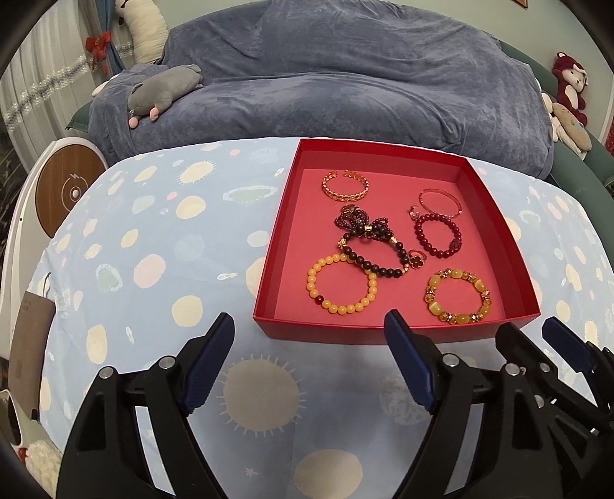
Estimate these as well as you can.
### The gold cuff @ <345, 186> is it farther from camera than the patterned counter @ <154, 269>? (yes/no)
yes

### What is the depth value of the point at <218, 343>?
8.6 cm

### How far does the point at <245, 101> sit from the patterned counter @ <154, 269>?
75.1 cm

### What distance separates the point at <139, 108> from the camera?
70.2 cm

### Which object lies further away from the lens, the point at <245, 101> or the point at <239, 204>?
the point at <245, 101>

